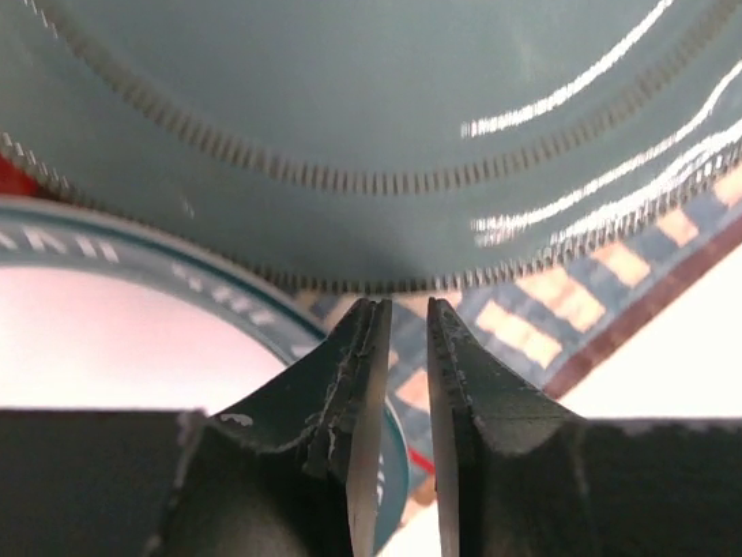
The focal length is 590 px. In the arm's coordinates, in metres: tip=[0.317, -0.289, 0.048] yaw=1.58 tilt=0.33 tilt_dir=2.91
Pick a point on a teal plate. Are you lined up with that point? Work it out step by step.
Teal plate: pixel (405, 97)
Going straight down, the gripper lands at: (403, 299)
Gap right in the image: about 0.001 m
Gap up in the image: about 0.049 m
Image right, in the arm's axes = (cos(yaw), sin(yaw)) = (cos(1.58), sin(1.58)) = (-0.009, 1.000)
Image up, in the arm's axes = (-sin(yaw), cos(yaw)) = (-1.000, -0.009)
Move = gap right * image right + gap up * image up = 0.001 * (-0.009, 1.000) + 0.049 * (-1.000, -0.009) = (-0.049, 0.001) m
Target = tip + move = (0.317, -0.289) + (-0.049, 0.001) = (0.268, -0.288) m
Length of the move = sqrt((-0.049)^2 + 0.001^2) = 0.049 m
Lined up (within 0.02 m)? 0.049 >= 0.02, so no
